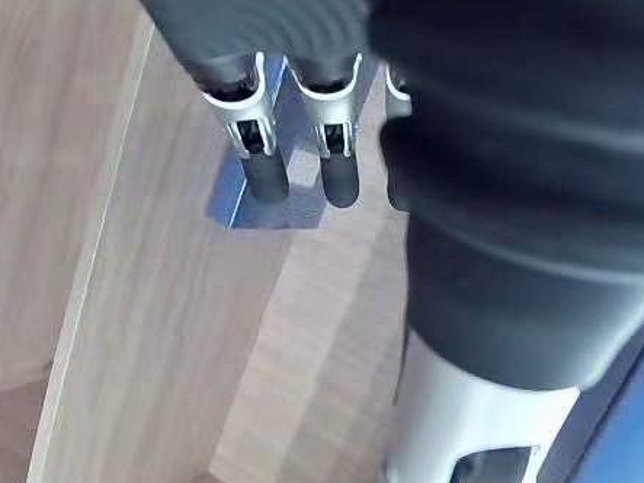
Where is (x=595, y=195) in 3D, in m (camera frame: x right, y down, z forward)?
(0.028, -0.005, 0.042)

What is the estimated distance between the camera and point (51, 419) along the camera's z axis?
43.1 centimetres

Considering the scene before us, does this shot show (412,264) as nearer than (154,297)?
Yes

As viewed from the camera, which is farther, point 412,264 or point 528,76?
point 412,264

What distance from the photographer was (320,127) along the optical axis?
153 millimetres

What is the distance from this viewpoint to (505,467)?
76 mm

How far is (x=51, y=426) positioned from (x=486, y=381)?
1.561 ft

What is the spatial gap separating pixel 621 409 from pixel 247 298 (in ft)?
1.770

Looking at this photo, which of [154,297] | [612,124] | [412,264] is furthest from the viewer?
[154,297]

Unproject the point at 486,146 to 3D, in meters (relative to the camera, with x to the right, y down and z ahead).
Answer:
(0.018, -0.010, 0.046)

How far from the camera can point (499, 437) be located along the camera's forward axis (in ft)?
0.237

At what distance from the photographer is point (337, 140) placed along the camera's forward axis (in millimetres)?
163

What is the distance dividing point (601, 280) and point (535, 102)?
21 millimetres

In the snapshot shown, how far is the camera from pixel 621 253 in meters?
0.042

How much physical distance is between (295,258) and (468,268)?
66.2 centimetres

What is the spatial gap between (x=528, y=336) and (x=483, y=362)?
1.6cm

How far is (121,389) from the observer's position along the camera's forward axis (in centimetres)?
48.7

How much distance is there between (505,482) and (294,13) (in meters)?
0.087

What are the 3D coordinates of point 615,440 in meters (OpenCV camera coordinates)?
(0.123, 0.083, 0.164)

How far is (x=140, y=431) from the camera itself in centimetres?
54.6

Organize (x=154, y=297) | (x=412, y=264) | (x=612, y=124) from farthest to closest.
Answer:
(x=154, y=297), (x=412, y=264), (x=612, y=124)

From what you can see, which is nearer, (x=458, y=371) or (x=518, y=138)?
(x=518, y=138)

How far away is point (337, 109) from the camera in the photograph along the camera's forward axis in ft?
0.452
